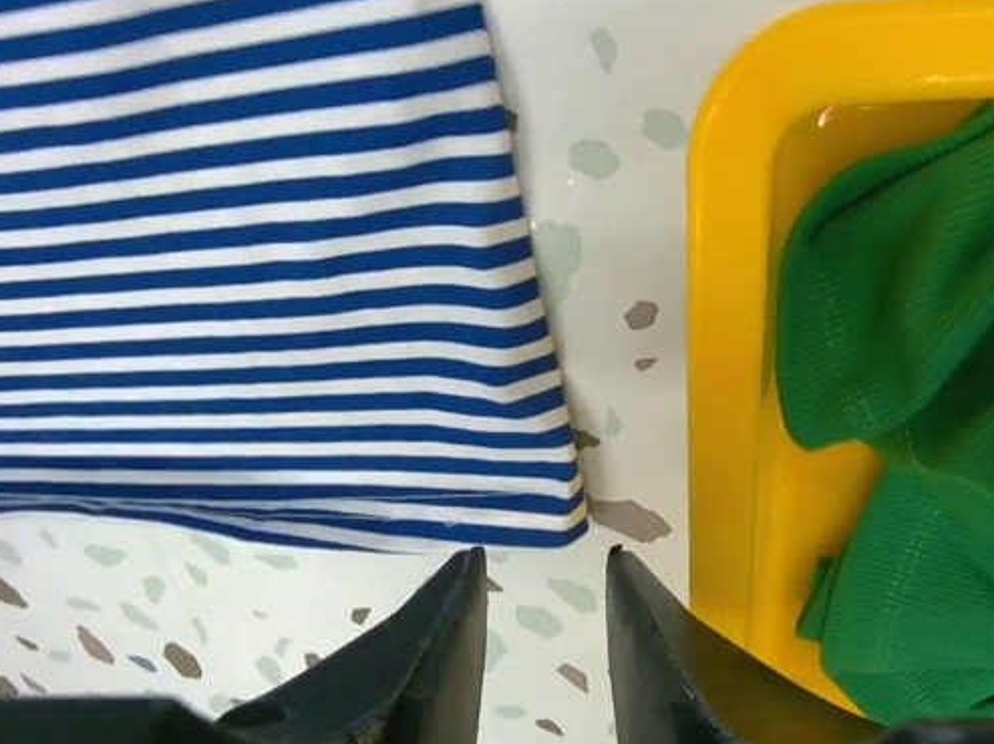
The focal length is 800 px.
**Question:** Suppose a sheet of paper hides the photo's right half. Would most of the green cloth seen at column 980, row 294 be hidden?
**Answer:** yes

**Question:** If the green cloth seen at column 980, row 294 were slid straight up to the top edge of the photo, would it still be in the left half?
**Answer:** no

**Question:** Poking the striped cloth seen at column 216, row 288 so it moves toward the image's vertical centre line: right or left side?
**Answer:** left

